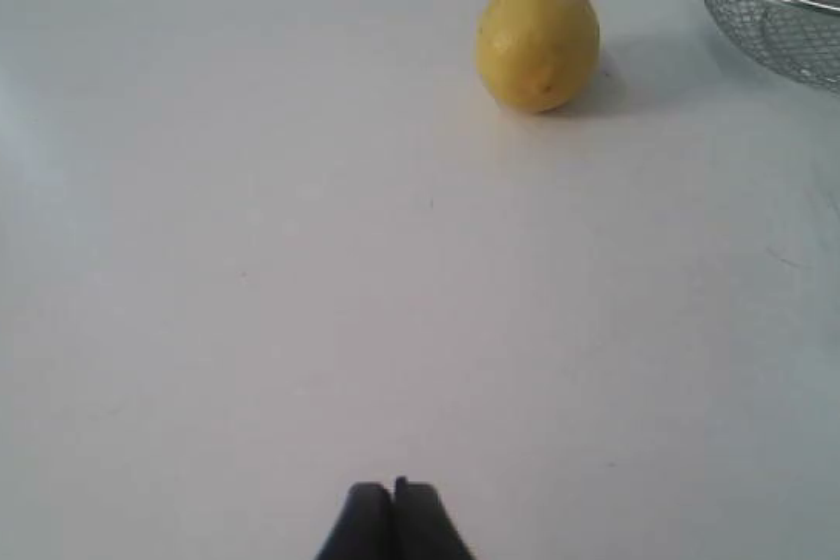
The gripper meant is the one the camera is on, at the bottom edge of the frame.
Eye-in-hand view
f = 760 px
Need to align with the lemon at (535, 45): what's my horizontal and vertical correction, in cm? -> right: 6.3 centimetres, up: 7.4 centimetres
What is the projected distance from the fingertips to the lemon at (535, 45) along the approach direction, in cm? -> 24.2 centimetres
